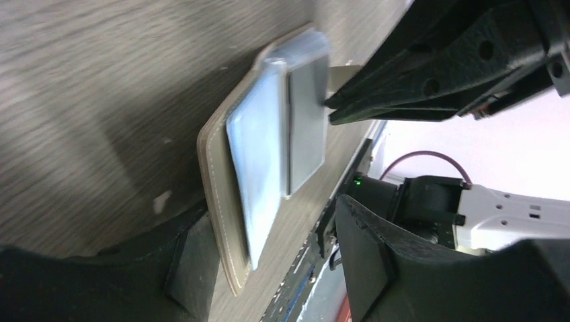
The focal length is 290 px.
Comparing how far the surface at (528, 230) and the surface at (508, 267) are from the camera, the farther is the surface at (528, 230).
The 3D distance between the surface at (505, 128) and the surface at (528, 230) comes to 35.6 cm.
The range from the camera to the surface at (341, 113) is 19.3 cm.
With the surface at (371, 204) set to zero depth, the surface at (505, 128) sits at 18.0 cm.
